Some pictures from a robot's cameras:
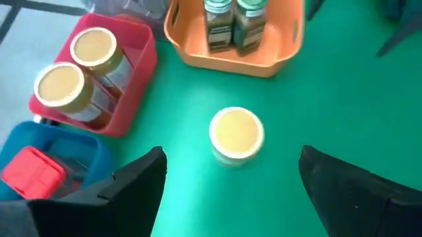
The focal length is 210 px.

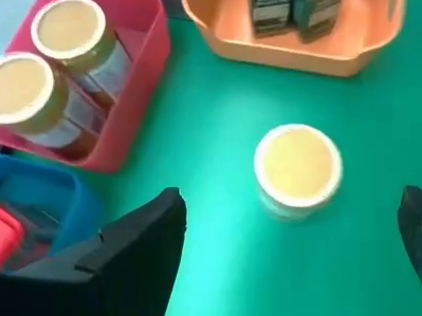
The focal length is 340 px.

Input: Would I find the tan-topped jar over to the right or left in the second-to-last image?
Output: left
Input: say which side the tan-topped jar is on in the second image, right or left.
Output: left
